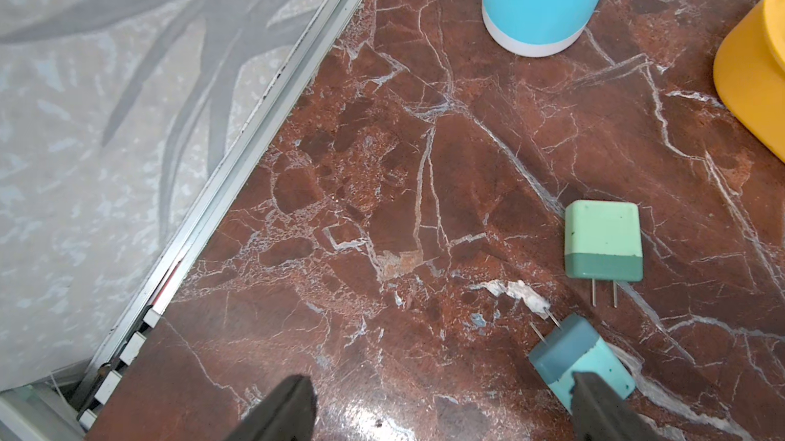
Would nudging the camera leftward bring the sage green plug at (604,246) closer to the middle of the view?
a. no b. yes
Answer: a. no
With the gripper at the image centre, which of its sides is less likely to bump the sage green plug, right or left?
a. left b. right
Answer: a. left
